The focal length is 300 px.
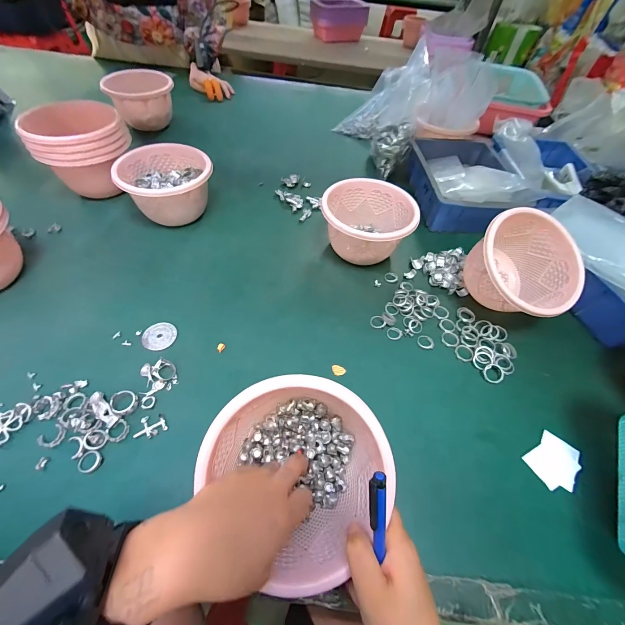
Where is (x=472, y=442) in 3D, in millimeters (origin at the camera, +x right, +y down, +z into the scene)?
(185, 150, 346)

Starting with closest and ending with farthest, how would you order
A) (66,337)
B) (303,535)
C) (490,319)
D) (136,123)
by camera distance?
(303,535) < (66,337) < (490,319) < (136,123)

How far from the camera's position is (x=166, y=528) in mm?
178

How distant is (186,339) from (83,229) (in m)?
0.314

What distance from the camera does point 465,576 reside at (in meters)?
0.276

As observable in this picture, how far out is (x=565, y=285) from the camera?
0.416 meters

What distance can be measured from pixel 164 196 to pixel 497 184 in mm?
559

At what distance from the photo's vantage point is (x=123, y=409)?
1.099 feet

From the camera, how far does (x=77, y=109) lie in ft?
1.627

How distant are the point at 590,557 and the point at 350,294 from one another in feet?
1.242

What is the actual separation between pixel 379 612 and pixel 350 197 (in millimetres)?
505

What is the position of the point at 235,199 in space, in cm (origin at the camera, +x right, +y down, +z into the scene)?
(-15.2, -22.3, 59.0)

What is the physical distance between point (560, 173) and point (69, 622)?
0.924 m

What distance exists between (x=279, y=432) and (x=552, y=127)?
925mm

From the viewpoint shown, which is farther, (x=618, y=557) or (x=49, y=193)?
(x=49, y=193)

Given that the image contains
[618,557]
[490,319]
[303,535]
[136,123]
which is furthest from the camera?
[136,123]

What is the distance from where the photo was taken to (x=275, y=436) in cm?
30.1

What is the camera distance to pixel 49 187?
2.035ft

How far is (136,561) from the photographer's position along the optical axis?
0.535 ft

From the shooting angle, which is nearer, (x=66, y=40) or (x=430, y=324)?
(x=430, y=324)

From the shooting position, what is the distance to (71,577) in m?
0.132

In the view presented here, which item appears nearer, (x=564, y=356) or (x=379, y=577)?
(x=379, y=577)

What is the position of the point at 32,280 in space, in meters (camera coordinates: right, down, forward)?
(-0.422, -0.048, 0.451)
